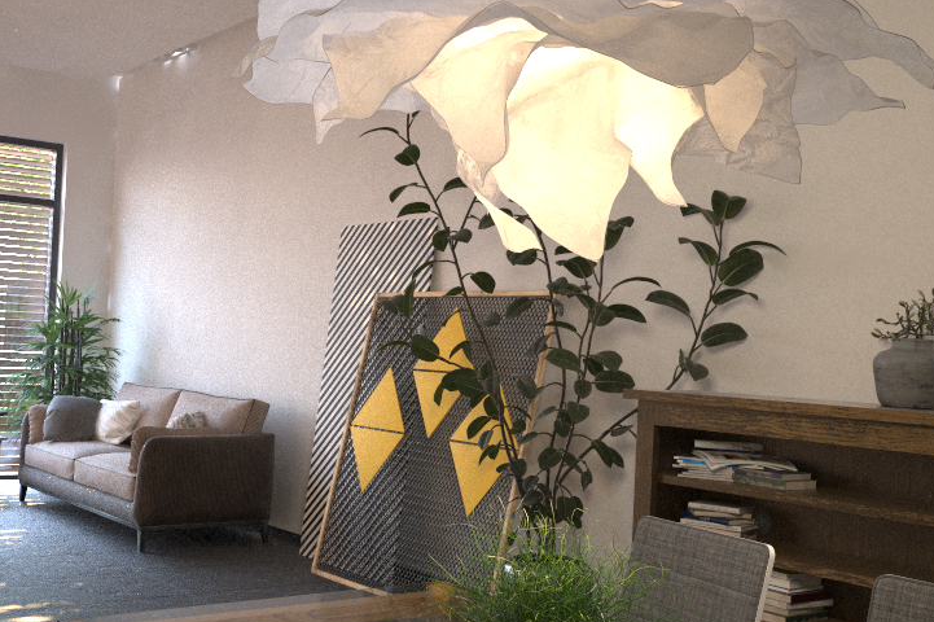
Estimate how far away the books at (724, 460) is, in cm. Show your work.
Edges: (674, 458), (763, 462)
Physical span ≈ 34.9 cm
Apparent span = √((763 - 674)² + (462 - 458)²) = 89 px
Focal length ≈ 1150 px
Depth = focal length × physical span / apparent span = 1150 × 34.9 / 89 = 451.0 cm
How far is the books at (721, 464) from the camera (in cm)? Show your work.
Edges: (673, 459), (757, 462)
Physical span ≈ 32.7 cm
Apparent span = √((757 - 673)² + (462 - 459)²) = 84 px
Depth = focal length × physical span / apparent span = 1150 × 32.7 / 84 = 447.7 cm
